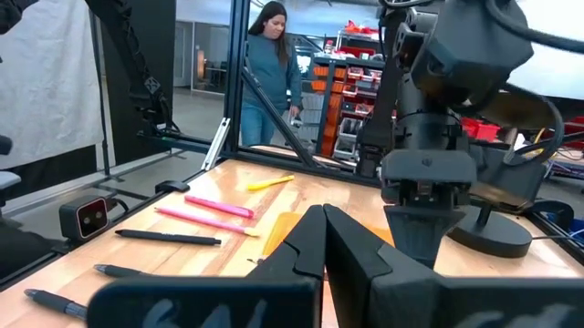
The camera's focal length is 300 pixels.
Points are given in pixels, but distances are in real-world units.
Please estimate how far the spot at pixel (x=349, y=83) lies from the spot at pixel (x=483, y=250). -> 2040 millimetres.
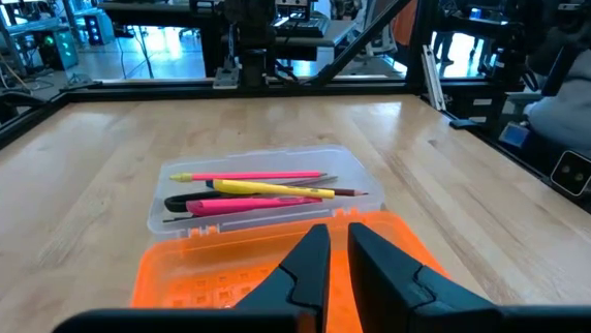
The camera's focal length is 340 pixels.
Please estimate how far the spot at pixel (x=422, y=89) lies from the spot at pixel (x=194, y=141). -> 513 millimetres.
